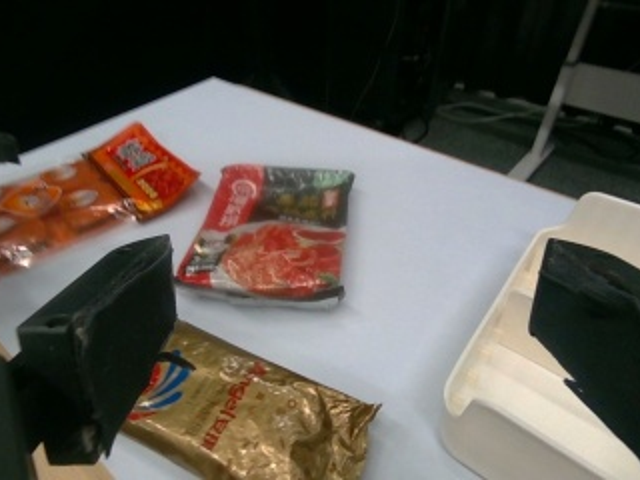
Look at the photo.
For the tray seen at (527, 399) and the point at (187, 57), which is farther from the camera? Answer in a sentence.

I'd go with the point at (187, 57).

What's the extra depth of the point at (509, 27) beyond the point at (363, 131)? Tell me briefly.

1.39 m behind.

Looking at this photo, what's the depth of the point at (633, 153)? Tell me briefly.

Looks like 1.85 m.

Which is closer to where the photo was taken from, the point at (623, 157) or the point at (419, 195)? Tell me briefly.

Looks like the point at (419, 195).

